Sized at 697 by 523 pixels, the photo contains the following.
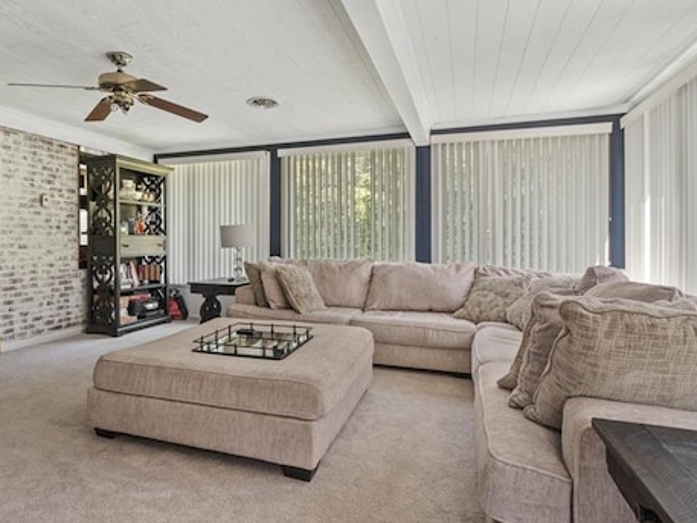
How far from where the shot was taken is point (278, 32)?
9.39ft

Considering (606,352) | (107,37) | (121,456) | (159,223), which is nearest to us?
(606,352)

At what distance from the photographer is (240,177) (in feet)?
19.7

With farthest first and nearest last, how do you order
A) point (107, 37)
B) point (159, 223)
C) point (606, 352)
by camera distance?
point (159, 223)
point (107, 37)
point (606, 352)

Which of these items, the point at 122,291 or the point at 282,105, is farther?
the point at 122,291

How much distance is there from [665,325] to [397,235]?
4054 millimetres

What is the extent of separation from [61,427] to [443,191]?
168 inches

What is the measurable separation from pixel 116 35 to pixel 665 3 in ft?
10.6

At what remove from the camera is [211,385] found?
6.77 feet

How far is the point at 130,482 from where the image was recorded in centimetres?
186

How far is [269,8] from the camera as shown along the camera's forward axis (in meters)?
2.56

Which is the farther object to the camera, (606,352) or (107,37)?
(107,37)

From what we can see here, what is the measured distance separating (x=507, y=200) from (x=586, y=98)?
1.16 meters

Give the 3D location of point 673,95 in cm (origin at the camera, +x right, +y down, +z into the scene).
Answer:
(235, -121, 361)

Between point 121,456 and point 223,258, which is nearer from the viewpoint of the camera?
point 121,456

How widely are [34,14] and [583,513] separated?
3435mm

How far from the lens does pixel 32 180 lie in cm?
442

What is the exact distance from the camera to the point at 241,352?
237 cm

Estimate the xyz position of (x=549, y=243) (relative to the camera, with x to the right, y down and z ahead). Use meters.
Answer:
(2.07, -0.19, 4.97)

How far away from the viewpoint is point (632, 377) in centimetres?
139

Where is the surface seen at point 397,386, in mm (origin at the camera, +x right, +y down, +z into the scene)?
(346, 935, 3389)

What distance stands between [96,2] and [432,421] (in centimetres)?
307

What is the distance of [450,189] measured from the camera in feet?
17.1
